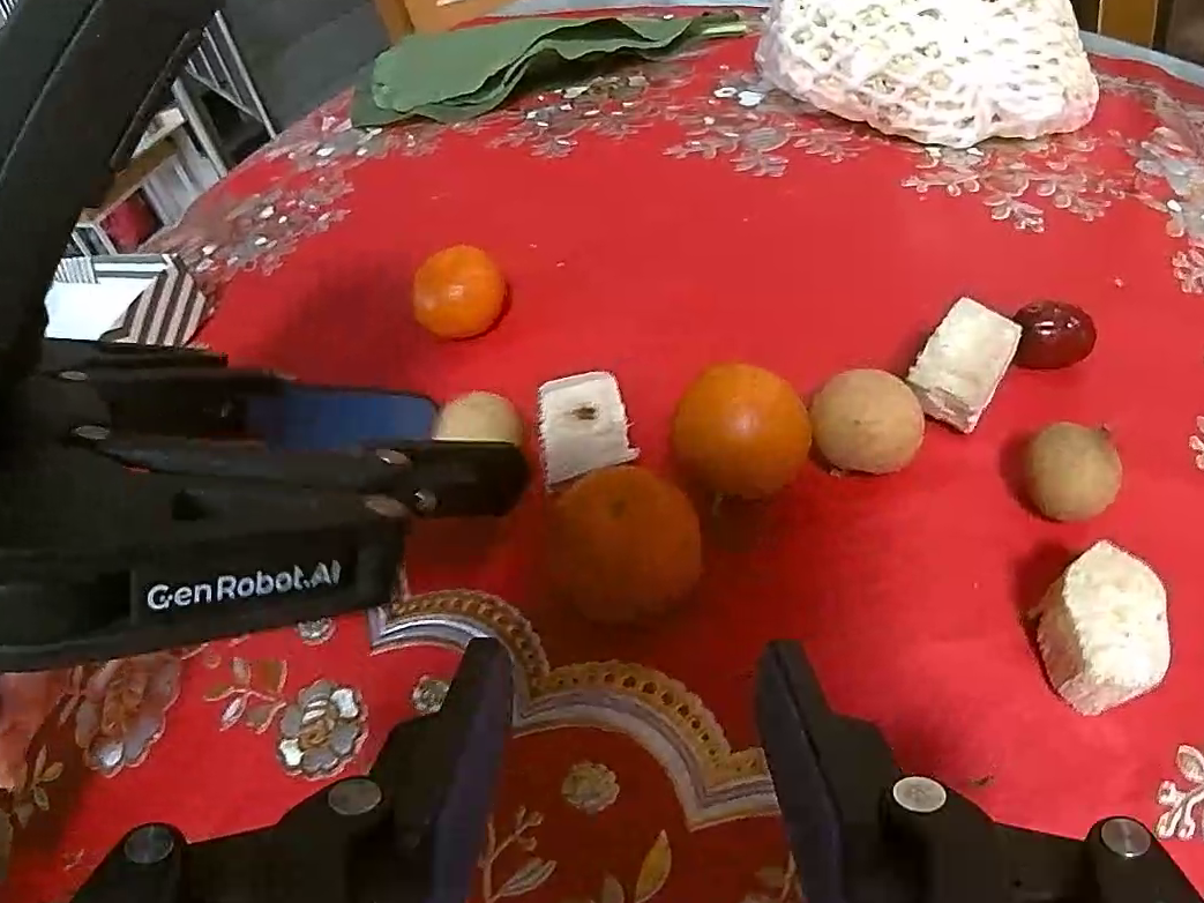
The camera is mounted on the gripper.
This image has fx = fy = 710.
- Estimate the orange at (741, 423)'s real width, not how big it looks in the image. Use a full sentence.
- Measured across, the orange at (741, 423) comes to 1.3 in.
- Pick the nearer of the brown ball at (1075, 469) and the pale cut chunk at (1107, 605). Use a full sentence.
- Of the brown ball at (1075, 469) and the pale cut chunk at (1107, 605), the camera is closer to the pale cut chunk.
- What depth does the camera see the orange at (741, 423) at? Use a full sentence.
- The distance from the camera to the orange at (741, 423) is 6.2 in.
